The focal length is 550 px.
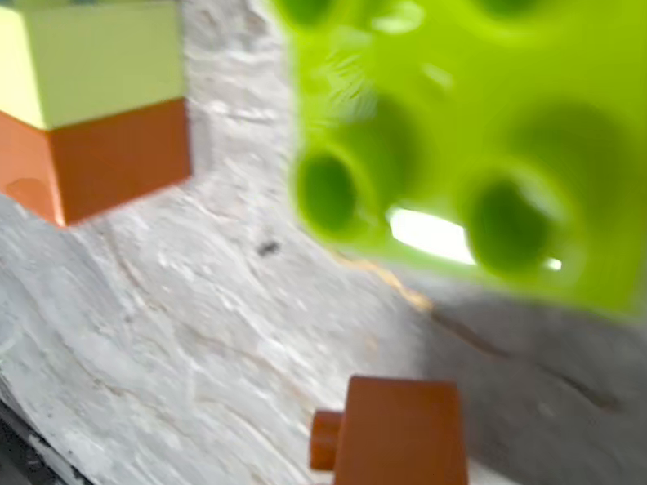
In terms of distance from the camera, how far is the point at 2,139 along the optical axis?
0.117 meters

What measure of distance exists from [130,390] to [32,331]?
68 mm

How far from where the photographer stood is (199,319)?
0.152 m

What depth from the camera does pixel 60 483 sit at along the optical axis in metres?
0.289

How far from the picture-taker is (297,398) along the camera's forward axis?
0.136 metres

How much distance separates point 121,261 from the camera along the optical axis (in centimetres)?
16.9

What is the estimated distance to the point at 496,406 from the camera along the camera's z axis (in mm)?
98

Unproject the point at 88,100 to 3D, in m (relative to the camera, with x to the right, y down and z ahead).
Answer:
(-0.044, -0.026, 0.109)

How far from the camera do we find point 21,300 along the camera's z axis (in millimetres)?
232

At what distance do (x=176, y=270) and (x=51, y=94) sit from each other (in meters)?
0.057

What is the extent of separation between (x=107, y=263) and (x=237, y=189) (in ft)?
0.231

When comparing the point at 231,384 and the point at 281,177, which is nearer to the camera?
the point at 281,177

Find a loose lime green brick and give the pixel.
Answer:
[487,41]

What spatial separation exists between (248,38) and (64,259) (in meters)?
0.120

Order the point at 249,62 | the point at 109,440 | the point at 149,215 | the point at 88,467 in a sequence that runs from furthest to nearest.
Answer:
1. the point at 88,467
2. the point at 109,440
3. the point at 149,215
4. the point at 249,62

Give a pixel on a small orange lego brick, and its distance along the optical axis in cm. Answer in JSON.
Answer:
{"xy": [401, 482], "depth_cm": 7.5}

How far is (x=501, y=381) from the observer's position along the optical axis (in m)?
0.095

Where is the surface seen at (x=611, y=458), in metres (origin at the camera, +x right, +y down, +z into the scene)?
(0.047, 0.033, 0.087)

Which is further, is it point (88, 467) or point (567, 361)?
point (88, 467)
